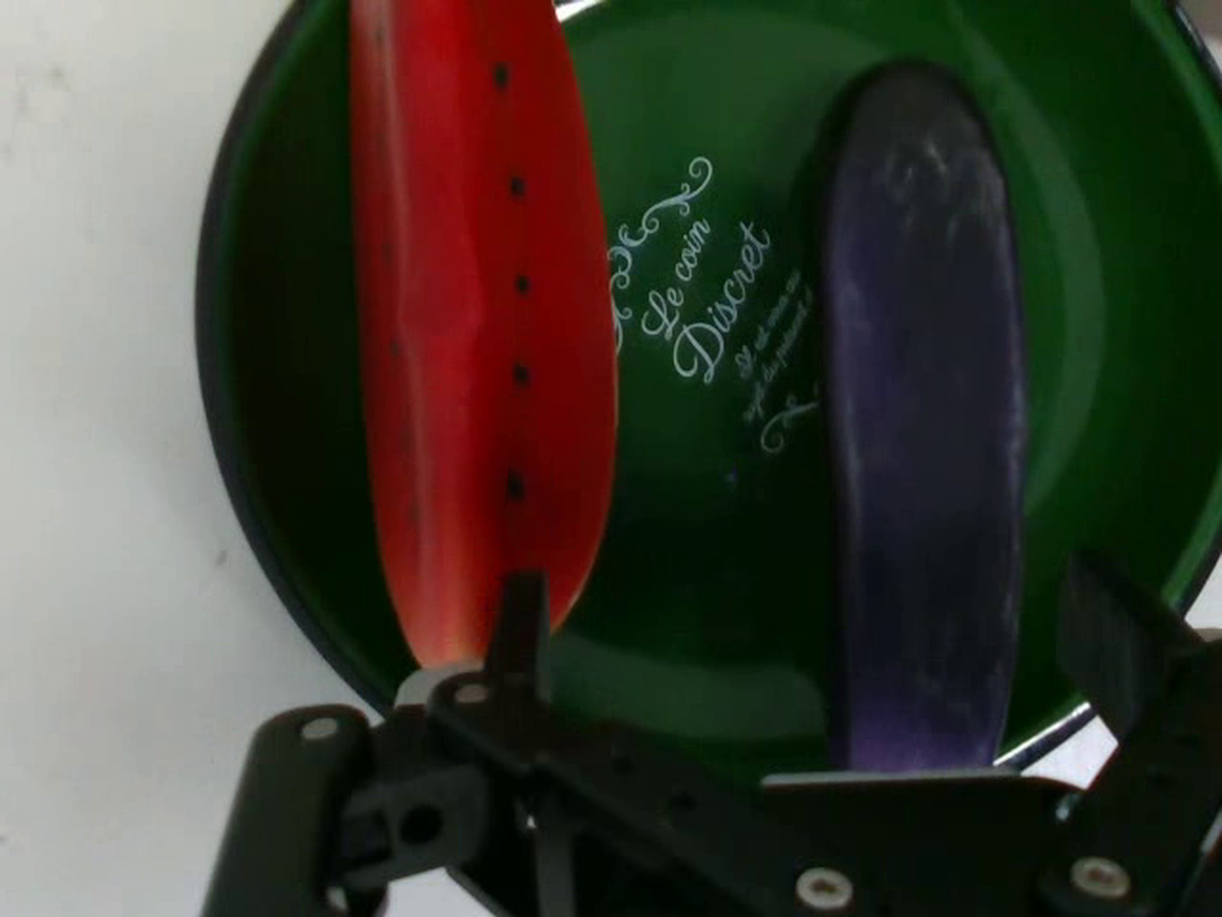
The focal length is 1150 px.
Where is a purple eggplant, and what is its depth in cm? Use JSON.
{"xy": [927, 421], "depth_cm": 22.4}
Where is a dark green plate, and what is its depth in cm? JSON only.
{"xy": [705, 151], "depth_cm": 27.1}
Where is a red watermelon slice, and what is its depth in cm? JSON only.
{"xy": [476, 325], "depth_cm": 20.0}
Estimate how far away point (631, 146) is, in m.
0.271
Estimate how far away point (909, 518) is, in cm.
22.3
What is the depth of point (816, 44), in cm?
26.9
